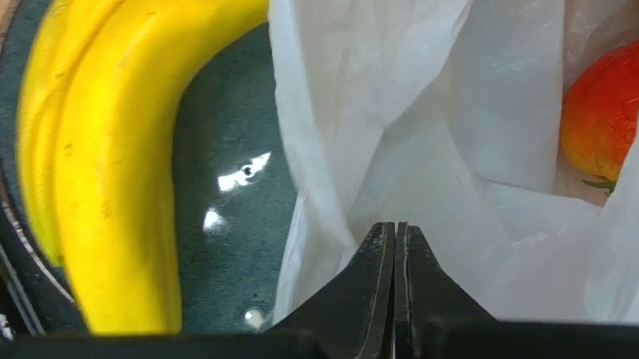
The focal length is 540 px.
Depth reading at point <517, 54> in cm? Return JSON. -> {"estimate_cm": 23.0}
Report the depth value at the red-orange fruit located at <609, 118>. Give it in cm. Return JSON. -> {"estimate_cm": 20.1}
From the camera, how far is point <180, 52> in cm? Return JSON. -> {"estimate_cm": 16.9}
farther from camera: point <289, 174> than point <391, 248>? Return JSON. -> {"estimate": true}
What's the distance to point <252, 4> from the camera position in cm? Return JSON. -> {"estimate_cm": 16.9}
